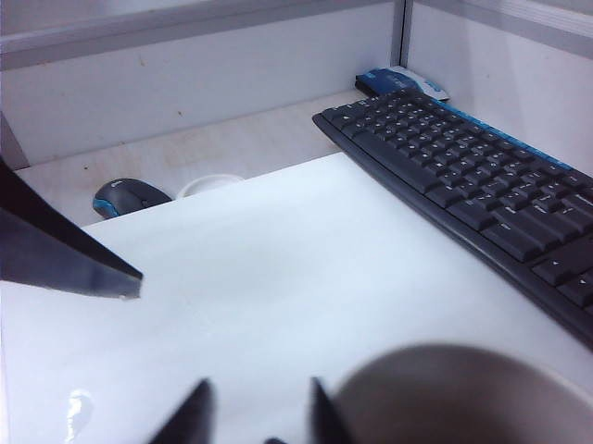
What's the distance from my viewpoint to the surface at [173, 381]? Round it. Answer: 26 cm.
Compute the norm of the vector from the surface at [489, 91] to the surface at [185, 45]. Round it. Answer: 40 cm.
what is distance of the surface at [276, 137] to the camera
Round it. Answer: 57 cm.
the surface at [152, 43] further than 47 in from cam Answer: No.
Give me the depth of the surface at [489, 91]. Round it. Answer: 55 cm.
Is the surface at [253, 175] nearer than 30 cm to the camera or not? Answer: No.
